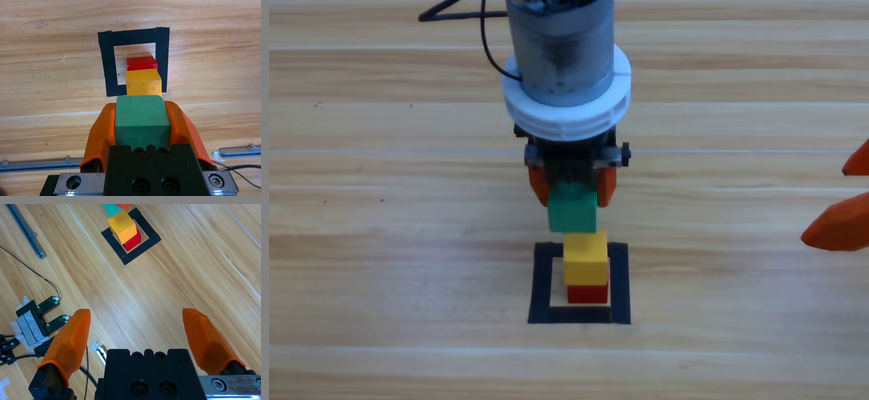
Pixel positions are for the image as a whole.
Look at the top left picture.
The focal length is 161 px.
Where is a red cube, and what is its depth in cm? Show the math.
Pixel: (141, 64)
Edge pixels: (127, 64), (157, 64)
Size in pixels = 157 − 127 = 30 px
True size ≈ 4.0 cm
Depth = focal length × true size / size in pixels = 161 × 4.0 / 30 = 21.5 cm
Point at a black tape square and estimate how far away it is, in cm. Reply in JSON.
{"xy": [107, 61], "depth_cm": 24.7}
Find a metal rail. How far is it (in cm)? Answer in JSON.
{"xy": [37, 164], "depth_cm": 33.3}
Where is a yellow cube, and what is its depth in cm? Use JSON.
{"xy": [142, 82], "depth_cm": 18.2}
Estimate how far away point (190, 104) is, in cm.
28.7
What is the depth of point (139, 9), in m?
0.215
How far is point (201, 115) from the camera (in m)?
0.299
